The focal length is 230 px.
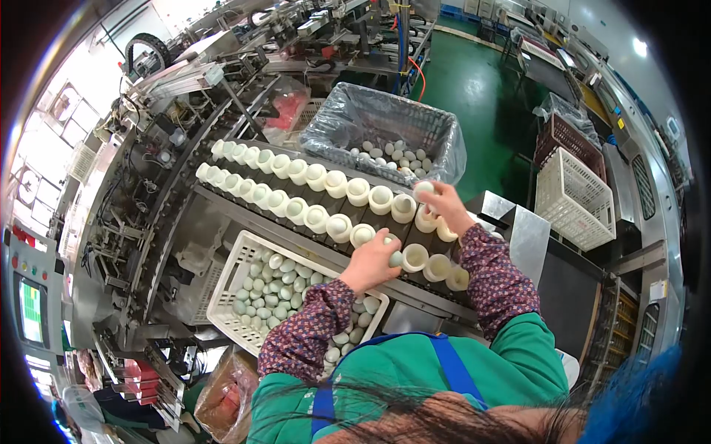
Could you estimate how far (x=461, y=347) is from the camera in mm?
283

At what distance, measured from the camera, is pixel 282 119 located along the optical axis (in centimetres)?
131.0

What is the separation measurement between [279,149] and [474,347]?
0.780 m

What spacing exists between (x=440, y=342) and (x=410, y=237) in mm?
307

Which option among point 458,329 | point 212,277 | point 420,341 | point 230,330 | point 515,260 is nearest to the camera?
point 420,341

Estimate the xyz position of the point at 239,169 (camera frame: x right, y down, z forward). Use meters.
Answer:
(-0.385, -0.228, 0.692)

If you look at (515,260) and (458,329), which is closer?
(515,260)

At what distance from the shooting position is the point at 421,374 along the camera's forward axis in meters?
0.255

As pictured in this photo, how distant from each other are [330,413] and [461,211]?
1.377 feet

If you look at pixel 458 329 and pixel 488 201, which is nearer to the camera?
pixel 458 329

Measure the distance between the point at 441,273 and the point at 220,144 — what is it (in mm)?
813

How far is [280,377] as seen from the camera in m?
0.311

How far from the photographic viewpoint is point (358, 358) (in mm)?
329

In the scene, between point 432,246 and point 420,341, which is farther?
point 432,246

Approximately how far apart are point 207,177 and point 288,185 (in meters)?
0.317

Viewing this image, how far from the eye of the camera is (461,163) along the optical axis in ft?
2.299

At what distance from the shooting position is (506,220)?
548 mm

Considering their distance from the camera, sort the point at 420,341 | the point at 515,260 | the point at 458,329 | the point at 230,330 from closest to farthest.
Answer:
the point at 420,341 → the point at 515,260 → the point at 458,329 → the point at 230,330

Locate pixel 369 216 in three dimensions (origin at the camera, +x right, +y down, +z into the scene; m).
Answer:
(0.046, -0.049, 0.598)

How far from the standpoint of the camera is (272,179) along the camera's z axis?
0.663m

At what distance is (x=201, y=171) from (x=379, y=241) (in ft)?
2.183

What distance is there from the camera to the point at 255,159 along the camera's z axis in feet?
2.109

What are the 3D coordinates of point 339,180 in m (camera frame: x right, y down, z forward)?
(-0.032, -0.141, 0.578)
